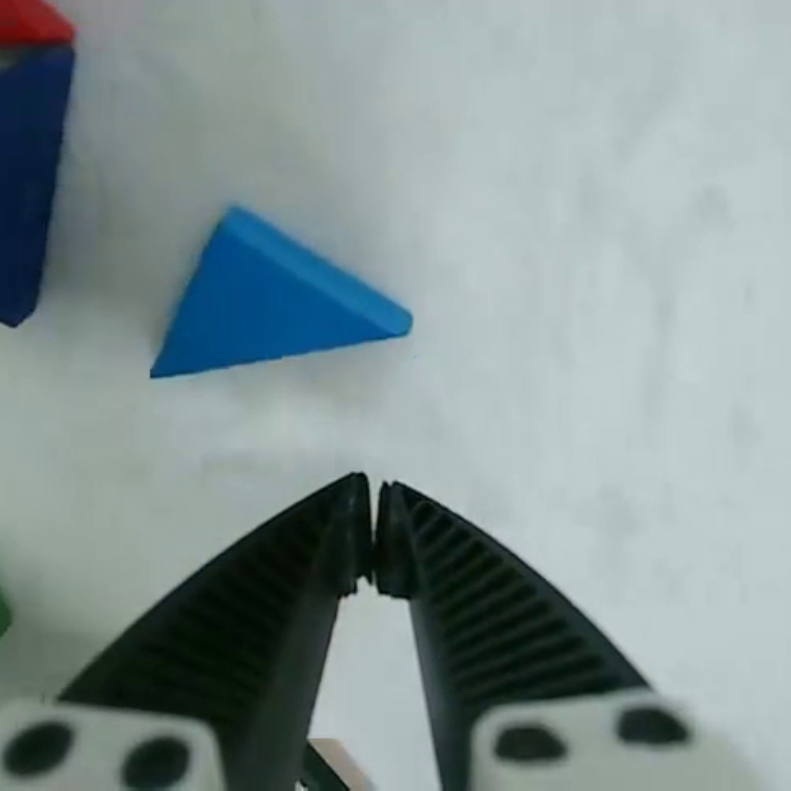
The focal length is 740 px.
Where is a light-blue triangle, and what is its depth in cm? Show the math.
Position in the image: (266, 313)
Edge pixels: (258, 216), (282, 356)
Span in pixels = √((282 − 258)² + (356 − 216)²) = 142 px
Physical span ≈ 2.4 cm
Distance from the camera = focal length × physical span ÷ span in pixels = 740 × 2.4 ÷ 142 = 12.5 cm
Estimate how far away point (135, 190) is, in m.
0.123
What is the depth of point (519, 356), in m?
0.130
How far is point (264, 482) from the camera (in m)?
0.153
